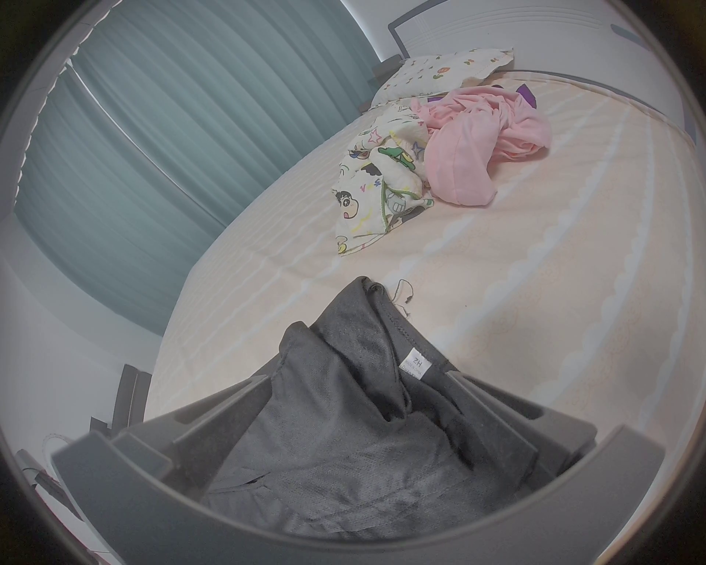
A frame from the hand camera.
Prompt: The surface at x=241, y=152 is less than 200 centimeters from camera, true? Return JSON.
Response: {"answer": true}

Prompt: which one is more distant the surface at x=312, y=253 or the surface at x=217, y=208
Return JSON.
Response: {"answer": "surface at x=217, y=208"}

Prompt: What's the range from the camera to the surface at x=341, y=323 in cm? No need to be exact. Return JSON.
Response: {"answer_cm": 17}

